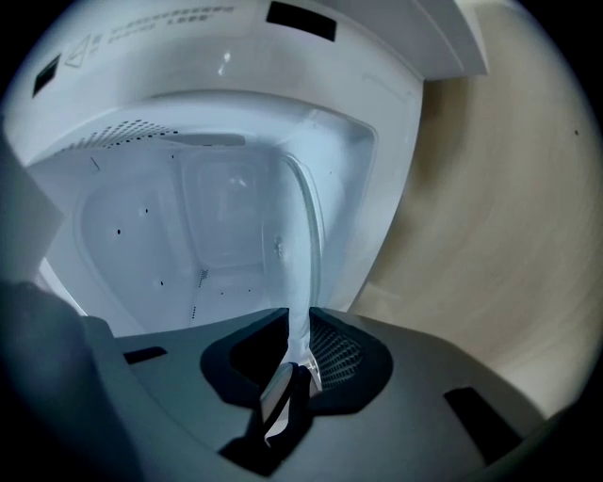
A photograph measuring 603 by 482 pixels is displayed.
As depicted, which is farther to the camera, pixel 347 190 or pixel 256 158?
pixel 256 158

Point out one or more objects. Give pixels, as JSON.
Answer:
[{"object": "glass plate", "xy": [303, 244]}]

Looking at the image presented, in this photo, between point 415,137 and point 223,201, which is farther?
point 223,201

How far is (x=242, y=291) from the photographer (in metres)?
0.318

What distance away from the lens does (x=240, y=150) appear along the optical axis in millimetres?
221

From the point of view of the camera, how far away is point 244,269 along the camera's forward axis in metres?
0.359

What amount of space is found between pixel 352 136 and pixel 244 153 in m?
0.243

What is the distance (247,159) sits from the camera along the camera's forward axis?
24.0 centimetres

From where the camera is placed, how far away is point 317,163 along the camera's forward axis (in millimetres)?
94

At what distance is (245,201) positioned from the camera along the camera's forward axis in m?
0.289

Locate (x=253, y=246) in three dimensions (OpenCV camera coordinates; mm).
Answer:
(-116, 19, 348)

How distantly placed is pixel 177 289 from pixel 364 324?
0.300 metres

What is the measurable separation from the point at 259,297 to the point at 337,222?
0.954 ft

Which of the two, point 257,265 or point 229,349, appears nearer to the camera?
point 229,349

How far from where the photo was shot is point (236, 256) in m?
0.346

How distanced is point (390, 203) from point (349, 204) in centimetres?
2.3

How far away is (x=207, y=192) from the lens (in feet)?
0.825

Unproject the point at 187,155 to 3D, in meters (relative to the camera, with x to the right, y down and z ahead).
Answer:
(-0.204, -0.150, 0.195)
